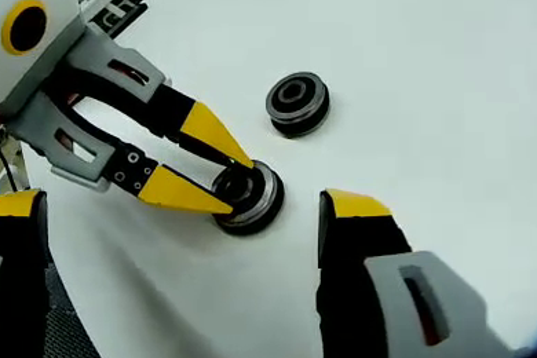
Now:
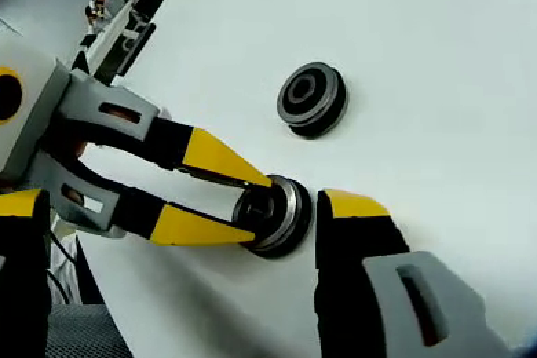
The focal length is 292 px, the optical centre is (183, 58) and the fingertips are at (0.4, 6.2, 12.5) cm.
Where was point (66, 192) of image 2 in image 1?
[60, 137]
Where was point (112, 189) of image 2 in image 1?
[108, 142]
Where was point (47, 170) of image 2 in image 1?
[43, 111]
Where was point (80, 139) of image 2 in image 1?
[78, 91]
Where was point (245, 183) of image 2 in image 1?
[231, 161]
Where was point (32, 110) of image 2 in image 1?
[46, 50]
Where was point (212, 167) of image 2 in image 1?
[206, 139]
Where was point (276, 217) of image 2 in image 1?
[253, 197]
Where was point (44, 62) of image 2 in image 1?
[70, 6]
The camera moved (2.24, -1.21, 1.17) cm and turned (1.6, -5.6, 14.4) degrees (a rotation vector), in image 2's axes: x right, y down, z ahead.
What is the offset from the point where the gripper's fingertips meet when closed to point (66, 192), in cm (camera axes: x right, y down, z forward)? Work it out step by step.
Same point in image 1: (60, 137)
Lens distortion: too large to triangulate
Estimated depth ≈ 13.7 cm
Right of the camera ≈ -6.3 cm
Down from the camera ≈ 7.2 cm
Offset = (right, down, depth) - fingertips = (-6.3, 7.2, 13.7) - (0.4, 6.2, 12.5) = (-6.7, 1.0, 1.2) cm
Would the fingertips close on that exact spot? no
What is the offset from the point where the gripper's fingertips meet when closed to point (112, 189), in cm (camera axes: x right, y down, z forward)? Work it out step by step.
Same point in image 1: (108, 142)
Lens distortion: too large to triangulate
Estimated depth ≈ 13.2 cm
Right of the camera ≈ -3.5 cm
Down from the camera ≈ 6.5 cm
Offset = (right, down, depth) - fingertips = (-3.5, 6.5, 13.2) - (0.4, 6.2, 12.5) = (-3.9, 0.3, 0.7) cm
Would the fingertips close on that exact spot? maybe
